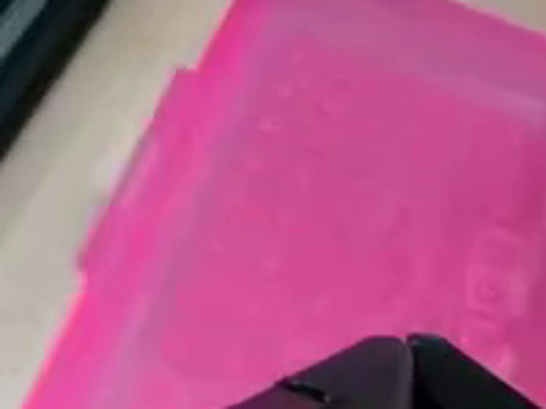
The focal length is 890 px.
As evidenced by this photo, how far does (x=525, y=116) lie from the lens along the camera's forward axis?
0.313m

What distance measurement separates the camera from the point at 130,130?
1.348 ft

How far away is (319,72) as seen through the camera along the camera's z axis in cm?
30.8

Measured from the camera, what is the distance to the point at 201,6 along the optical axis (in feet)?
1.533

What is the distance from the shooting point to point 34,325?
1.124ft

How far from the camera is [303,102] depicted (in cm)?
30.3
